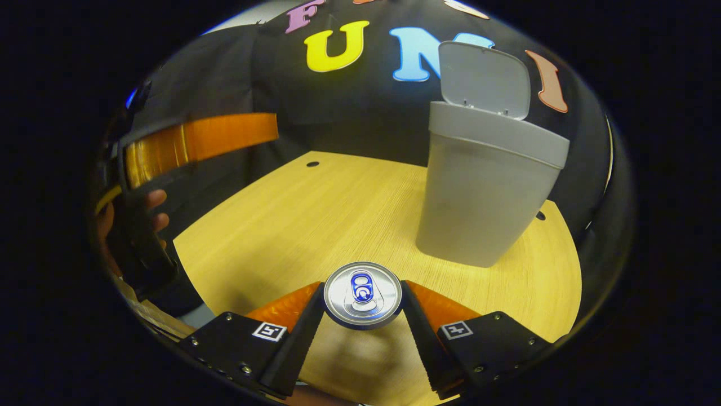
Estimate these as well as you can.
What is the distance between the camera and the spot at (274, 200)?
0.515 m.
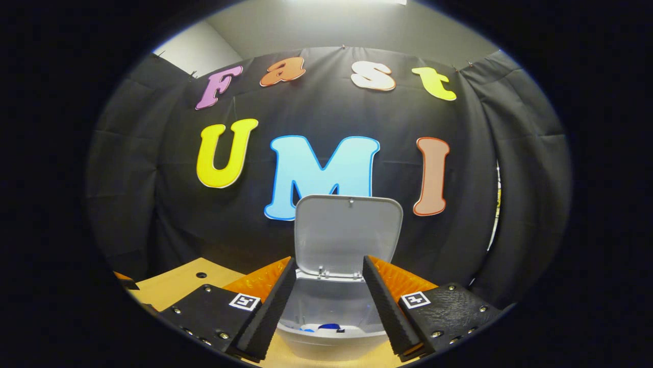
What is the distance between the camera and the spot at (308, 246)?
0.278 m.
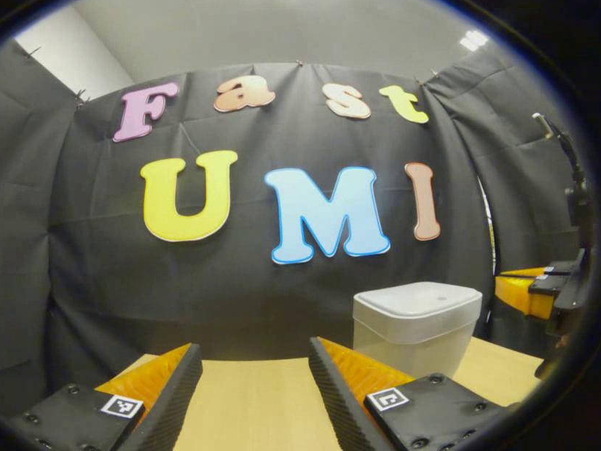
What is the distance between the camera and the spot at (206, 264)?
0.659 m.
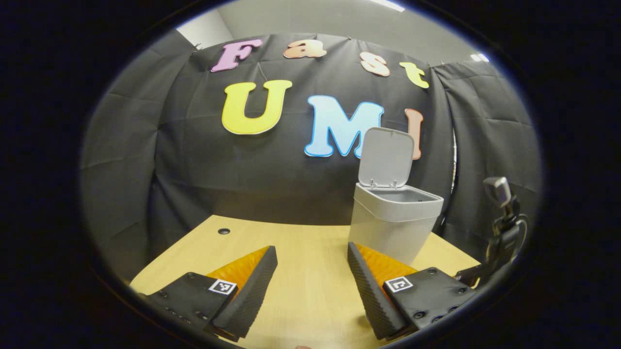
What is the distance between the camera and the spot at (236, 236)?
0.555 m.
